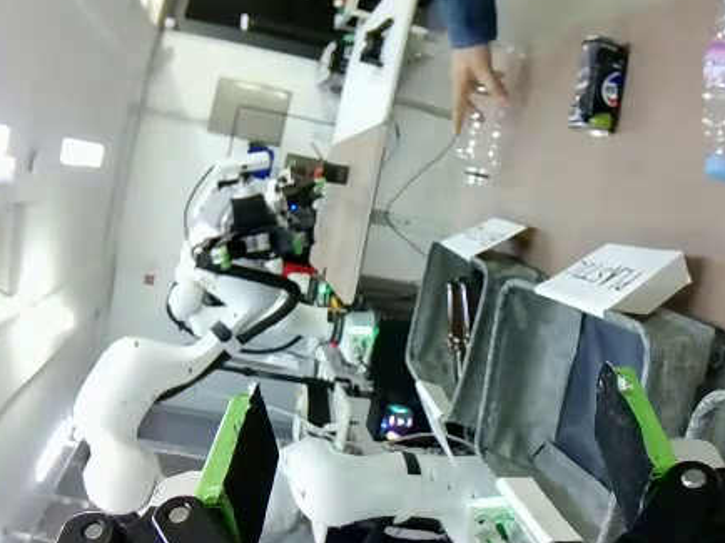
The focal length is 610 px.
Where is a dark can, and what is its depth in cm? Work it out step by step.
Position in the image: (600, 86)
Edge pixels: (576, 81), (624, 91)
Apparent size = sqrt((624 - 576)^2 + (91 - 81)^2) = 49 px
Real size ≈ 5.7 cm
Depth = focal length * real size / apparent size = 610 * 5.7 / 49 = 71.0 cm
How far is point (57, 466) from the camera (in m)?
3.725
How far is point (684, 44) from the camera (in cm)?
55.8
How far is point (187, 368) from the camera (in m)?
0.907
